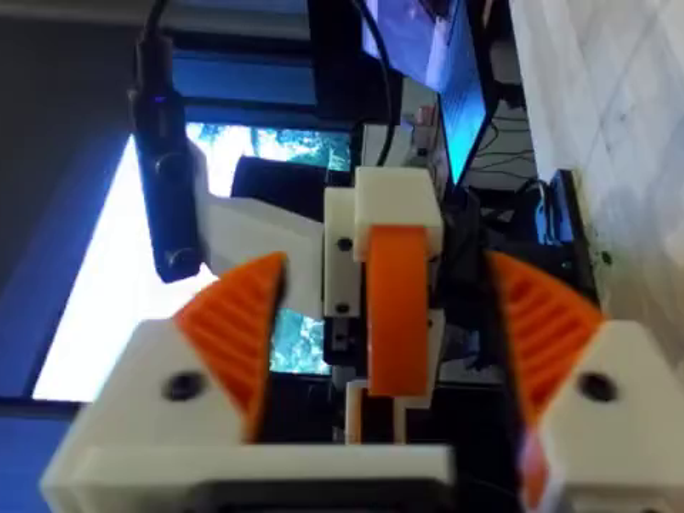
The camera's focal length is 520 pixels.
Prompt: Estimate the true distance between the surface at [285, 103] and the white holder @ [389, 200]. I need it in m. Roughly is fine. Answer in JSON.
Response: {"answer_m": 3.4}

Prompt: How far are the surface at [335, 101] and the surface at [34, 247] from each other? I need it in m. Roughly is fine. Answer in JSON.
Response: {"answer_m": 1.8}

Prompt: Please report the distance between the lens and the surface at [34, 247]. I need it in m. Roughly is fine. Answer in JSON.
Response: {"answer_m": 2.8}

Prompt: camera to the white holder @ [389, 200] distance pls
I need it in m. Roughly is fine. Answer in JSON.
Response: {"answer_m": 0.2}

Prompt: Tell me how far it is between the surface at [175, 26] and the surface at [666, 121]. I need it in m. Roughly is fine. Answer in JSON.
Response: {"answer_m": 3.8}

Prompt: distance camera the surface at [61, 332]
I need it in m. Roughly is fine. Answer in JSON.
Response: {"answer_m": 2.6}

